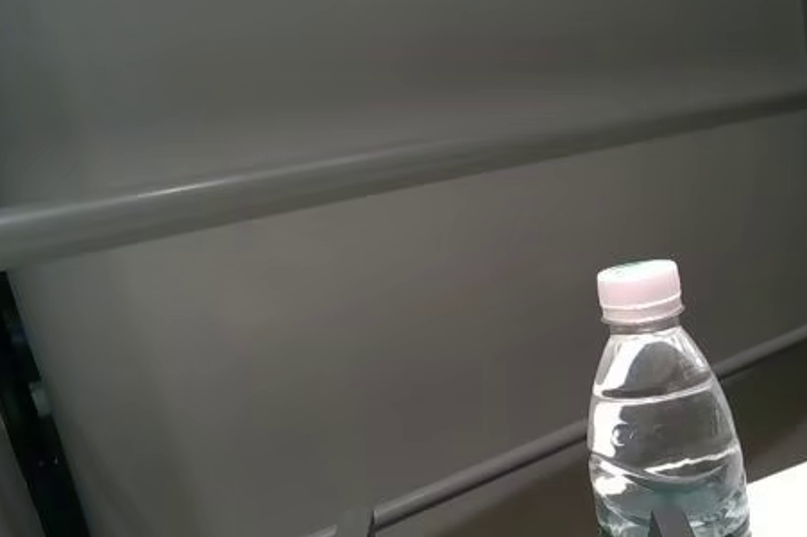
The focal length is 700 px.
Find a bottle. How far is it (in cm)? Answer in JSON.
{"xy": [662, 432], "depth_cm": 26.9}
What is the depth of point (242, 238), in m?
0.81
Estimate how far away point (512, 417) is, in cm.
100.9
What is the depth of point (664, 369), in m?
0.27
